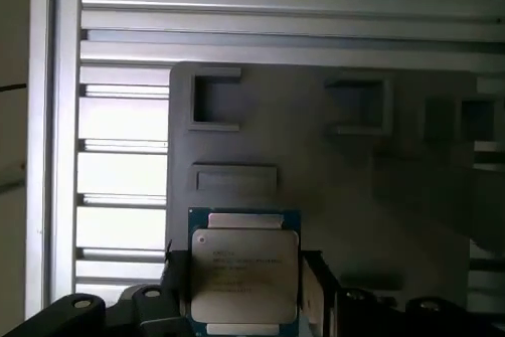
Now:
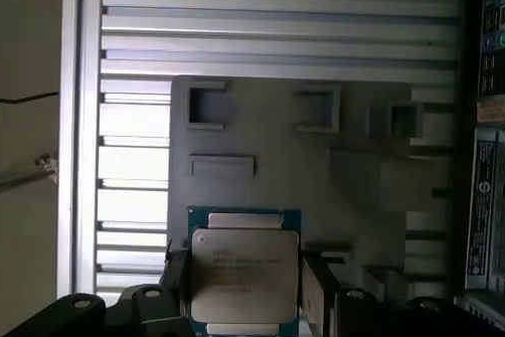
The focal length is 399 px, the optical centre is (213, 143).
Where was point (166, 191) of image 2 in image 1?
[164, 207]
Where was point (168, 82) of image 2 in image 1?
[166, 71]
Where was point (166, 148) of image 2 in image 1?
[164, 154]
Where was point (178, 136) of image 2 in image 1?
[179, 139]
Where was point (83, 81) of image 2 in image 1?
[59, 70]
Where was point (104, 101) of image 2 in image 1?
[85, 94]
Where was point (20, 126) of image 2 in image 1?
[8, 128]
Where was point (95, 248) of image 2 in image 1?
[74, 282]
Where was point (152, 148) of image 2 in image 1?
[146, 154]
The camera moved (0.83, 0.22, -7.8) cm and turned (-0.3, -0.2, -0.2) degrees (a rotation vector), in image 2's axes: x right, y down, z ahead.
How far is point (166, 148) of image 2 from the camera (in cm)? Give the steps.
In image 1: (164, 154)
Lens distortion: small
Without the rotation = (164, 154) rotated by (0.3, 0.2, 0.2) degrees = (165, 152)
Shift in y = 152 − 148 = 4 px, too small to triangulate
Estimated depth ≈ 36.5 cm
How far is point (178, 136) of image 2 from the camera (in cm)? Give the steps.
In image 1: (179, 139)
Lens distortion: small
Without the rotation = (179, 139) rotated by (0.3, 0.2, 0.2) degrees = (180, 137)
Shift in x = 180 − 178 = 2 px, too small to triangulate
Estimated depth ≈ 35.7 cm
